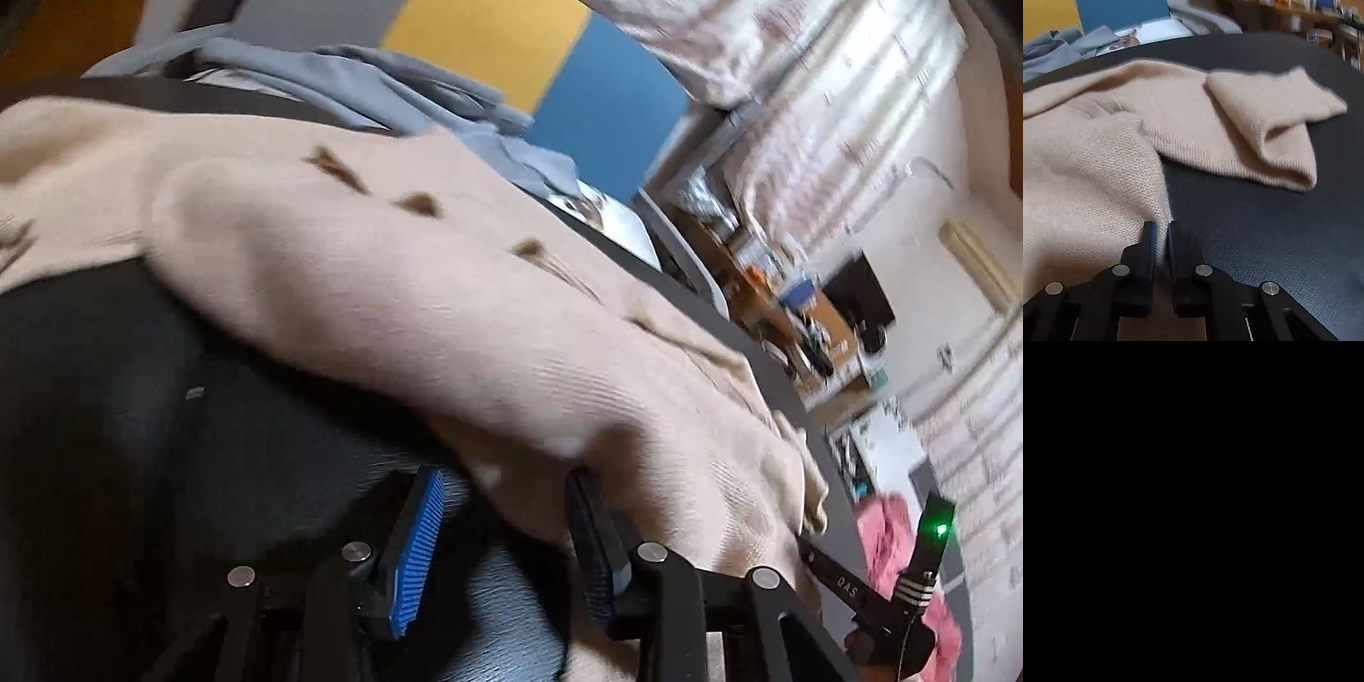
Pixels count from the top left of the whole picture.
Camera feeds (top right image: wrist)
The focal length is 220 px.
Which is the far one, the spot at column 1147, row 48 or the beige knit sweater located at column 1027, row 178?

The spot at column 1147, row 48

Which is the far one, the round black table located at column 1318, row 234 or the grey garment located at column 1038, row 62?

The grey garment

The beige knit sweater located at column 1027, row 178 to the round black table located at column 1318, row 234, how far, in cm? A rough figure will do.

22 cm

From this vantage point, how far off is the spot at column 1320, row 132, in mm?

189 mm

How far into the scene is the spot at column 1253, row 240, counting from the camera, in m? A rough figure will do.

0.13 m

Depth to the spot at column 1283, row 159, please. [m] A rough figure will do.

0.14 m

